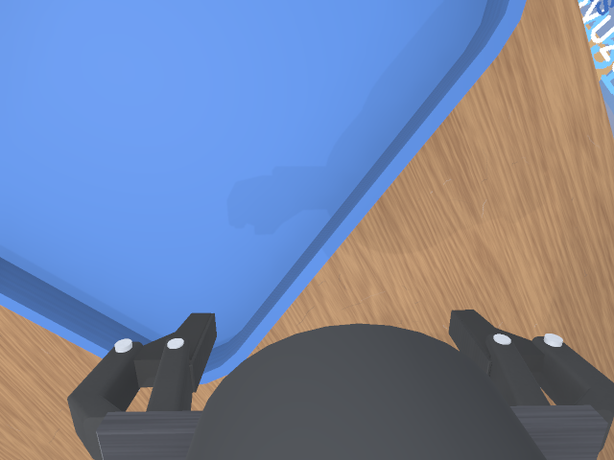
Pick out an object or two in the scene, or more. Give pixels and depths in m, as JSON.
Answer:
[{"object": "tray", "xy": [210, 150], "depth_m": 0.166}]

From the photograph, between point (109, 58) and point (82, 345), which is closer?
point (109, 58)

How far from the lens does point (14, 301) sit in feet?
0.56

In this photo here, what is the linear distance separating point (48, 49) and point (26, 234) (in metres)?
0.09

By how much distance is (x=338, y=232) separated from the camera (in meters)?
0.16

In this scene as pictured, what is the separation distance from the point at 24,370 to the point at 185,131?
0.17m

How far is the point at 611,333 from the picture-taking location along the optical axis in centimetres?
20.4

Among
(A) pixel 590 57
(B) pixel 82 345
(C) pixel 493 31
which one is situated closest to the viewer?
(C) pixel 493 31

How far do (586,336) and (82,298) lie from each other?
0.894 feet

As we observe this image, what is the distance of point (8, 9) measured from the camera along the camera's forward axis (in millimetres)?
147

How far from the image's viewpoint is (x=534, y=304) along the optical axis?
7.77 inches

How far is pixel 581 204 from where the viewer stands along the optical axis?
0.18 meters

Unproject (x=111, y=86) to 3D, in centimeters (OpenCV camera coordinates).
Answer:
(-8.3, -6.1, 15.7)

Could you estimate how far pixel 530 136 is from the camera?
16.7 cm

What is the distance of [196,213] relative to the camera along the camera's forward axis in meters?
0.18

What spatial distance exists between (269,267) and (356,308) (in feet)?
0.17

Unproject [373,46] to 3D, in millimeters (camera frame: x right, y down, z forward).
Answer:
(27, -76, 152)

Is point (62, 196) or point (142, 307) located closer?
point (62, 196)
